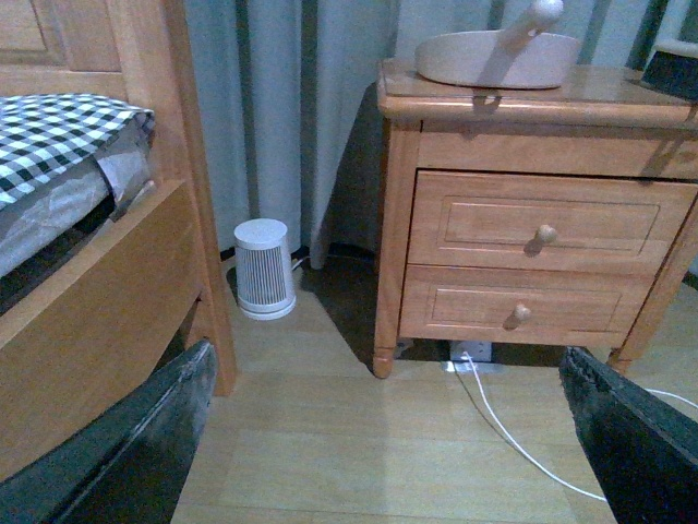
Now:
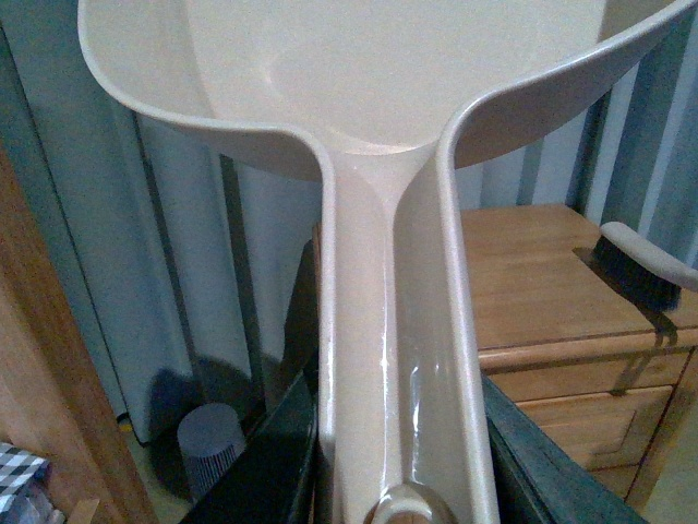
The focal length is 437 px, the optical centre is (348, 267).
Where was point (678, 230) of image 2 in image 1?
out of view
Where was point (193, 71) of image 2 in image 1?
out of view
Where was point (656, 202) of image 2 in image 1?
out of view
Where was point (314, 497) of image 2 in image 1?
on the gripper
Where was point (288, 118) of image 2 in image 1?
out of view
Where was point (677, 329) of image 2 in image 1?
out of view
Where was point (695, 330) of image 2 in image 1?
out of view
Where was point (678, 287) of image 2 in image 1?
out of view
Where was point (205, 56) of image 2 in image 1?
out of view
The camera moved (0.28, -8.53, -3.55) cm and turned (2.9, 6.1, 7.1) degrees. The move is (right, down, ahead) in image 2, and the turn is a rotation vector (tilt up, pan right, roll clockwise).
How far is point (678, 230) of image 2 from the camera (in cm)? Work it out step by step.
Match in image 1: out of view, so can't triangulate
Depth ≈ 83.2 cm
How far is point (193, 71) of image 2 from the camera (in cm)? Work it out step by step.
Match in image 1: out of view, so can't triangulate
Depth ≈ 19.4 cm
